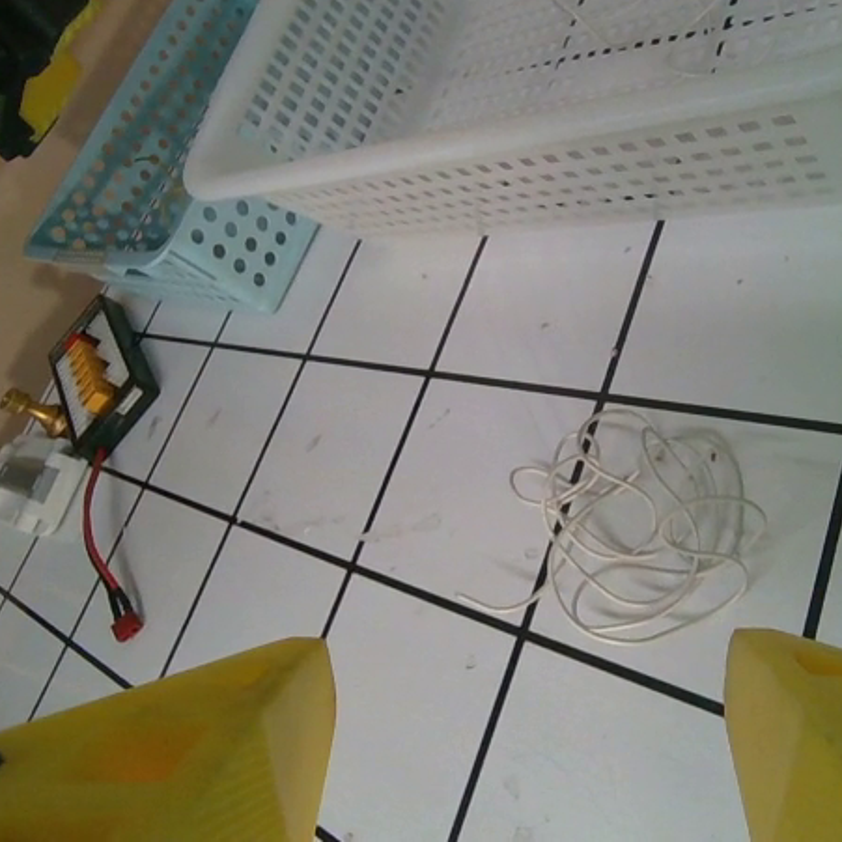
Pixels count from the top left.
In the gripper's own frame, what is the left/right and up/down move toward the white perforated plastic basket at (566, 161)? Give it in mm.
Right: 18 millimetres / up: 31 millimetres

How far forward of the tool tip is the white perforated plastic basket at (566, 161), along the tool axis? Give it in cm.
21.2 centimetres

